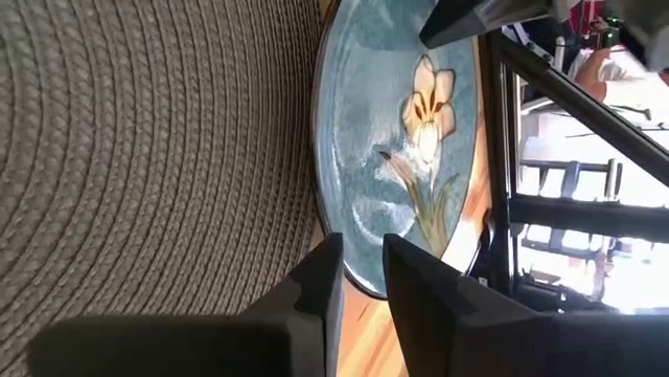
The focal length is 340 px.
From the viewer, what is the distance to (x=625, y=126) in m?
0.34

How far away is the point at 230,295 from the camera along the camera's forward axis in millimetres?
140

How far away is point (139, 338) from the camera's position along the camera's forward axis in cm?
3.4

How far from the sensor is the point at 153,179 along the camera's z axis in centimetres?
11.0

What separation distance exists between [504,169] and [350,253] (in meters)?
0.33

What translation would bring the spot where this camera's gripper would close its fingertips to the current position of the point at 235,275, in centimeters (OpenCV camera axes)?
(-5.2, 1.6, 3.2)

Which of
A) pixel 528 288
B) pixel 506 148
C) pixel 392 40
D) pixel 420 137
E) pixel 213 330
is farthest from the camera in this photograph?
pixel 528 288

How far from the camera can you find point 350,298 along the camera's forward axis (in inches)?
8.43

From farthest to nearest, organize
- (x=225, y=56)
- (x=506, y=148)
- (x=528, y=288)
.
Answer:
(x=528, y=288)
(x=506, y=148)
(x=225, y=56)

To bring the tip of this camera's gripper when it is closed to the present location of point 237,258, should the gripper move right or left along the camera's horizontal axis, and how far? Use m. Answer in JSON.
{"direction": "left", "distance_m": 0.051}

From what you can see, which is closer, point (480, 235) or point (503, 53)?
point (503, 53)

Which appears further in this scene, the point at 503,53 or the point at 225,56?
the point at 503,53

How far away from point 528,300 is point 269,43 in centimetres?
62.8

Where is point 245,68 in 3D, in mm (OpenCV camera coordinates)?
(-36, -48, 133)

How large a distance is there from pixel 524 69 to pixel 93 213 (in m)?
0.39

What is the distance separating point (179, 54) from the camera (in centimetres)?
11.2

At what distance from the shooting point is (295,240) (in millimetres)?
167

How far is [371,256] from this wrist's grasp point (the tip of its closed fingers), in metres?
0.11

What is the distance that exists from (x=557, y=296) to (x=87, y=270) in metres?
0.67

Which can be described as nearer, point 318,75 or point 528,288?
point 318,75

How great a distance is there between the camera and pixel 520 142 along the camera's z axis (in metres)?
0.47

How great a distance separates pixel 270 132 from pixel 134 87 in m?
0.06

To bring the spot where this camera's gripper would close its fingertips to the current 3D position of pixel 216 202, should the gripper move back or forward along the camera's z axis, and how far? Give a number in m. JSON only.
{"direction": "forward", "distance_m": 0.020}

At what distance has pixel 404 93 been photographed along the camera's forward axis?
22.8 cm

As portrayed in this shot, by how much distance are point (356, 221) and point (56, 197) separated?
0.466ft

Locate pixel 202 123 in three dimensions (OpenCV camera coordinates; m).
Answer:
(-0.048, -0.024, 0.120)

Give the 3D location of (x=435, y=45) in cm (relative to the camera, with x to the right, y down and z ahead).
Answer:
(6.5, -9.6, 22.1)
